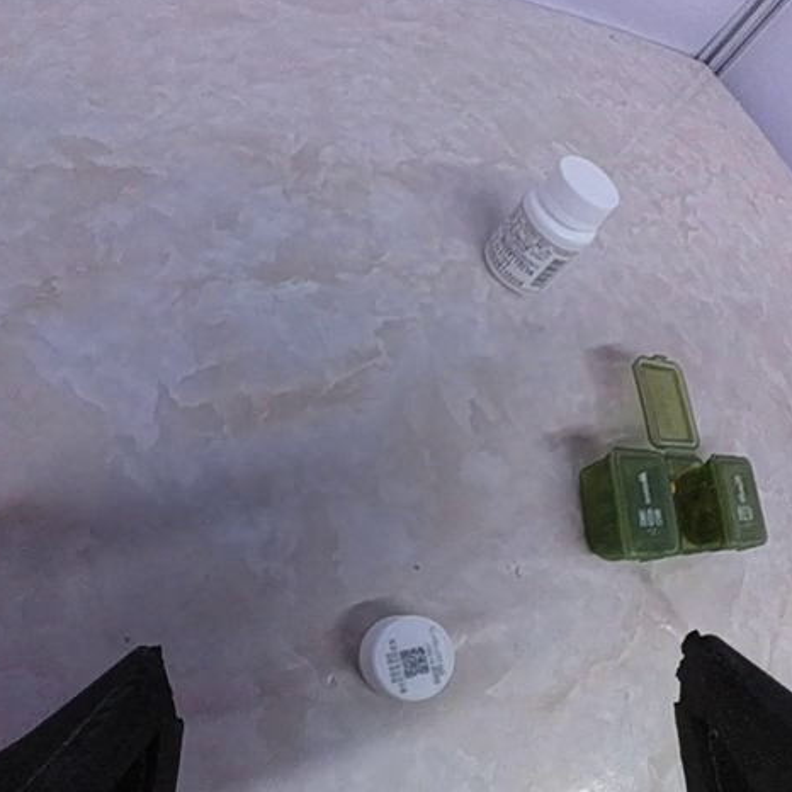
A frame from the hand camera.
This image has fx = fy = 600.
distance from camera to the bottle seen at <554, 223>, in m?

Somewhere near 0.224 m.

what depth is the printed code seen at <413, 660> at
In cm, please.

Roughly 15.8 cm from the viewpoint.

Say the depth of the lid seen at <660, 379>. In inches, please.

9.4 in or so.

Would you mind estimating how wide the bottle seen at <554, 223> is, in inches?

About 1.2 in across.

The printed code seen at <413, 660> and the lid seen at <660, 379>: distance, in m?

Estimated: 0.154 m.

